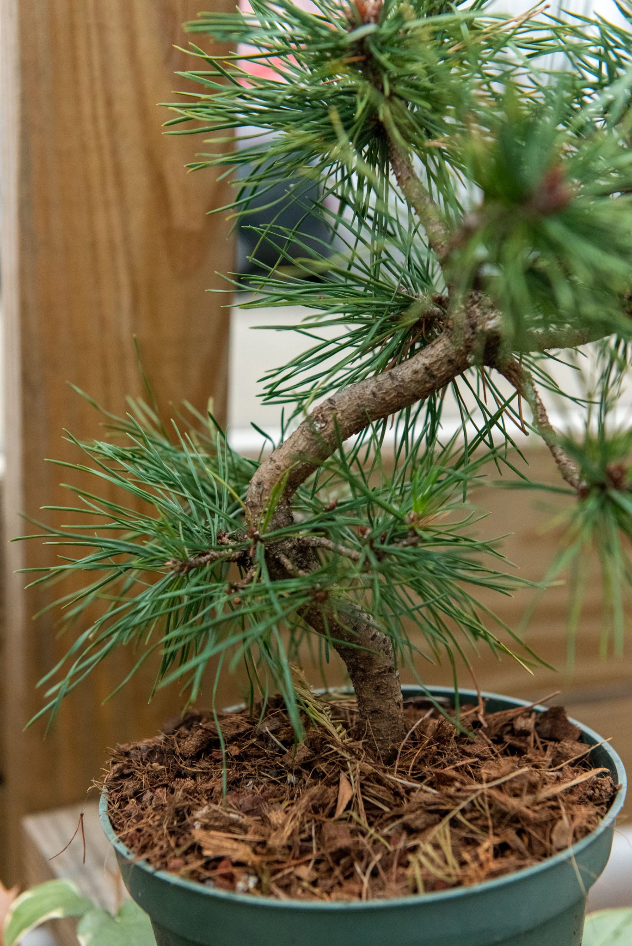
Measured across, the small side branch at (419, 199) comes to 0.6 centimetres.
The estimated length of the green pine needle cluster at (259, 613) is 14.0 centimetres.
